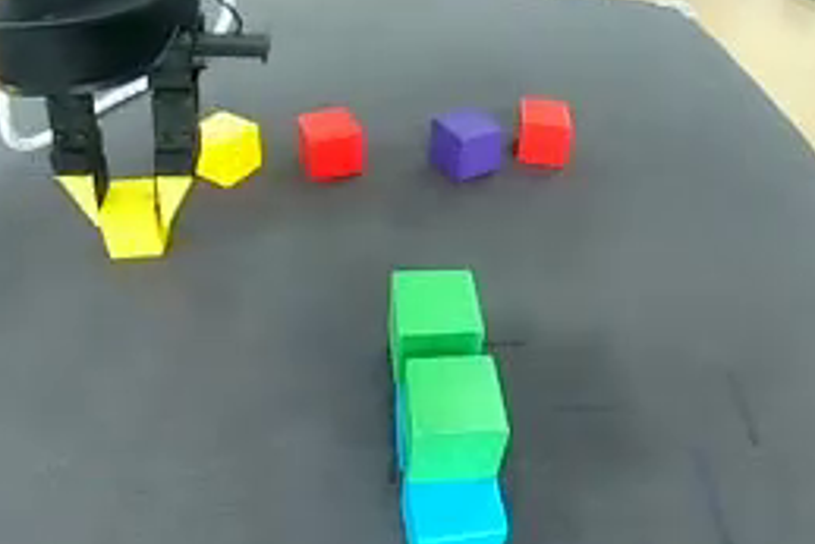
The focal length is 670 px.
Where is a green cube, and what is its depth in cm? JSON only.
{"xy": [454, 413], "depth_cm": 20.3}
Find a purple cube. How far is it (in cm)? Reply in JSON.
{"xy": [470, 139], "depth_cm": 35.6}
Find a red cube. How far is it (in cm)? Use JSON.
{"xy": [328, 136], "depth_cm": 35.7}
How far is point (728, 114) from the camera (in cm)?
44.8
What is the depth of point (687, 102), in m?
0.46
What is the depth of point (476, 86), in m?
0.45
